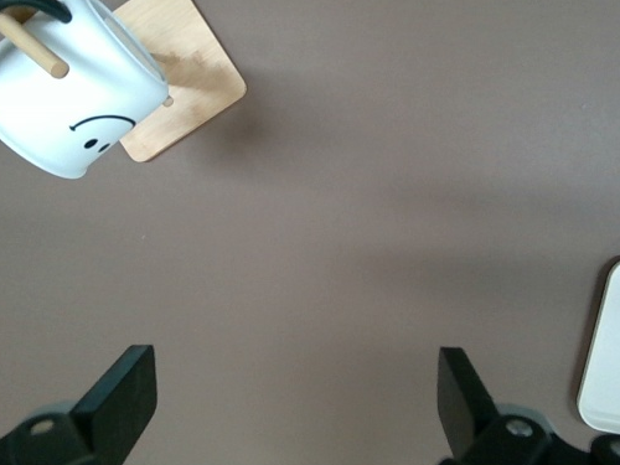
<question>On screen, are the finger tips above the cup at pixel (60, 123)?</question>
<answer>No.</answer>
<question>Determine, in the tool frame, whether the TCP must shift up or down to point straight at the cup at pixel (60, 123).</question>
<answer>The gripper should go up.</answer>
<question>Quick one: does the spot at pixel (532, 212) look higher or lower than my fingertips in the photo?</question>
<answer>In the photo, the spot at pixel (532, 212) appears higher than the fingertips.</answer>
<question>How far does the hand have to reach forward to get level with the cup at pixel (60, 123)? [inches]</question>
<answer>I'd say 5.0 inches.</answer>
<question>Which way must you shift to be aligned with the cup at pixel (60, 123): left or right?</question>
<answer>Pretty sure it's left.</answer>
